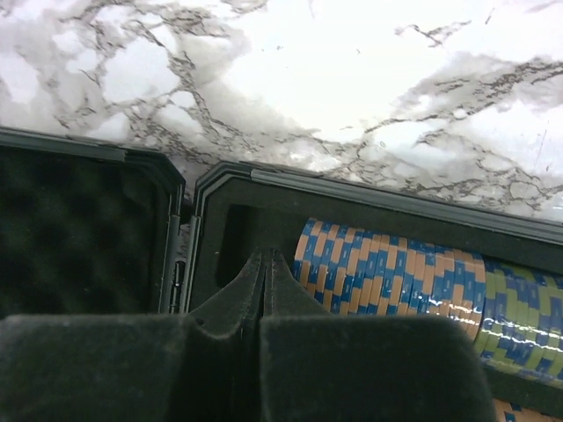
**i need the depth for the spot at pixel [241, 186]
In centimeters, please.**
~15.3 cm

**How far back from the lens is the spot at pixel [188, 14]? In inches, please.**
~8.1 in

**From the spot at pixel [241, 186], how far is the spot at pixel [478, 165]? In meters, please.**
~0.119 m

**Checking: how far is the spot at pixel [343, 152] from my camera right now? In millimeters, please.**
~189 mm

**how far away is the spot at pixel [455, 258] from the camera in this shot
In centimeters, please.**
~12.8 cm

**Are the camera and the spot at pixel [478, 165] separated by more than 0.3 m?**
no

